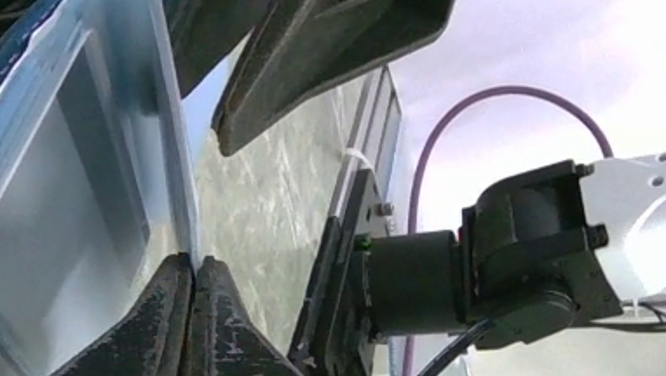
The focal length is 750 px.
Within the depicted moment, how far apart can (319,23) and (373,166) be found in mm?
440

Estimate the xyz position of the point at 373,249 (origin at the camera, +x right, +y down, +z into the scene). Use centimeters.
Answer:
(2.3, 3.8, 47.1)

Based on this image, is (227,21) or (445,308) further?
(445,308)

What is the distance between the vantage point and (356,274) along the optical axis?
45.6cm

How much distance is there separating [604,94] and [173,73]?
614 mm

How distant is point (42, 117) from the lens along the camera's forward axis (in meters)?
0.128

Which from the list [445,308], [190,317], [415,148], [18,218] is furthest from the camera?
[415,148]

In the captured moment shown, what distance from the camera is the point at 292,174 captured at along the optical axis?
16.39 inches

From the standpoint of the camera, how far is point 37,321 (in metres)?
0.143

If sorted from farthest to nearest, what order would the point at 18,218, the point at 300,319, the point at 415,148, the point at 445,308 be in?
the point at 415,148, the point at 445,308, the point at 300,319, the point at 18,218

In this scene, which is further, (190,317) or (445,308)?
(445,308)

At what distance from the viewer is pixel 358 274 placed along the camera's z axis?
0.456 metres

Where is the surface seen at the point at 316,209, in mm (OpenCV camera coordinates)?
(-11, 13, 449)

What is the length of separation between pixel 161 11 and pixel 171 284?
0.059 metres

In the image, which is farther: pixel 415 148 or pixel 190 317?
pixel 415 148

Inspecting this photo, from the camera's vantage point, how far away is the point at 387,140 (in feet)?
2.207

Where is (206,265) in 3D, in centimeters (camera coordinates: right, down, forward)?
(-2.3, 1.4, 13.3)

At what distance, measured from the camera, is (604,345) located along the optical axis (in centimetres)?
108.3

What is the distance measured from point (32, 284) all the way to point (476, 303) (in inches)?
13.04

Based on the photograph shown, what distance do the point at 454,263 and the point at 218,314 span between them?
356 mm

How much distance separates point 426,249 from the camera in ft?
1.508

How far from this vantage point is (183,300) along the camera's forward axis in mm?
113
